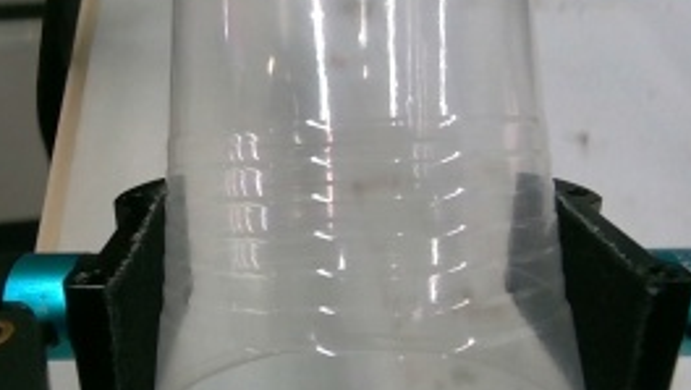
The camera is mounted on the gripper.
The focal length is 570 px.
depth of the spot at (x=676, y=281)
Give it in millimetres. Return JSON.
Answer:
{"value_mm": 76}
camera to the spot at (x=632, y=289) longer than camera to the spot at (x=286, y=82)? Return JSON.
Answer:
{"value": false}
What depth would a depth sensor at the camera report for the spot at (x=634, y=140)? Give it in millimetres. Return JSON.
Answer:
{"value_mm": 300}
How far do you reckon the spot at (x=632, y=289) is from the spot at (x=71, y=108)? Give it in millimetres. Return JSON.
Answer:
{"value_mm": 297}
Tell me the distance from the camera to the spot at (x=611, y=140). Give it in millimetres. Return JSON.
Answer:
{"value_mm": 300}
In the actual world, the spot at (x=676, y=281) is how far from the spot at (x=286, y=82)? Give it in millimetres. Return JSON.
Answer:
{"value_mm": 95}
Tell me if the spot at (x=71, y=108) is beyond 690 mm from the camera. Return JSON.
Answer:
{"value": false}
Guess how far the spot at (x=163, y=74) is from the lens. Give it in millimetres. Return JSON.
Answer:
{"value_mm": 320}
